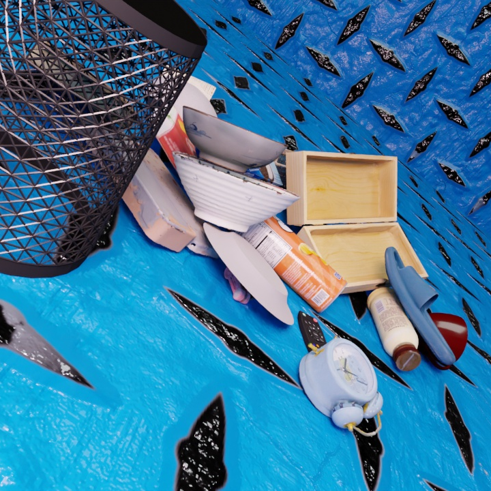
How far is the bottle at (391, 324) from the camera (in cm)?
101.1
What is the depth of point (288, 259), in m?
0.889
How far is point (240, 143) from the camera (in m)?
0.802
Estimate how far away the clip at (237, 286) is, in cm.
79.5
